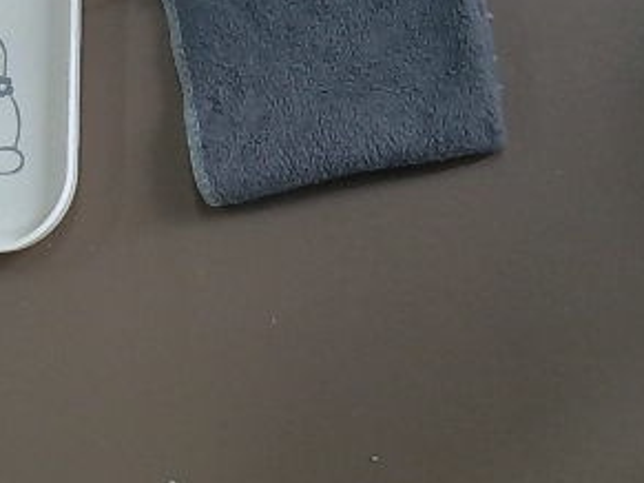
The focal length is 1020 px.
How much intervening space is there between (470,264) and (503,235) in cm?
1.7

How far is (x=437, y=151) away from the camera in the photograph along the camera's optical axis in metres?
0.398

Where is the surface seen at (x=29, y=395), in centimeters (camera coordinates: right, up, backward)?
(-12.5, -6.5, -42.9)

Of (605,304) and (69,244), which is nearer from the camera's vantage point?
(605,304)

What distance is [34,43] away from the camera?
1.489ft

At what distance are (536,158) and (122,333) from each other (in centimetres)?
18.1

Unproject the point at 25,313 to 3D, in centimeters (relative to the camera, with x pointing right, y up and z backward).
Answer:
(-12.8, -3.1, -43.6)

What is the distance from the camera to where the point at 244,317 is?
41.4 cm

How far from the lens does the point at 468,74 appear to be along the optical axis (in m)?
0.398

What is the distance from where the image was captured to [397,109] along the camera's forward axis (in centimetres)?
40.2

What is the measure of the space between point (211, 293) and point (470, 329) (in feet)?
0.348

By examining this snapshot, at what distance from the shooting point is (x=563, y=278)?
1.279 ft

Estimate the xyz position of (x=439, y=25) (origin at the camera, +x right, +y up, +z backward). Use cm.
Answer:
(4.5, 8.2, -40.4)

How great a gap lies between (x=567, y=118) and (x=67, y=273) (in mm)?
213

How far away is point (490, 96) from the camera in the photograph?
39.5cm

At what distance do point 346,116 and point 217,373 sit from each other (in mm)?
114

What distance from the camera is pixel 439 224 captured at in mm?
403

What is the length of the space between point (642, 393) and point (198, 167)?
191 millimetres

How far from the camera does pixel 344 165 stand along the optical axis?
0.403m

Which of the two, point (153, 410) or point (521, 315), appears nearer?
point (521, 315)
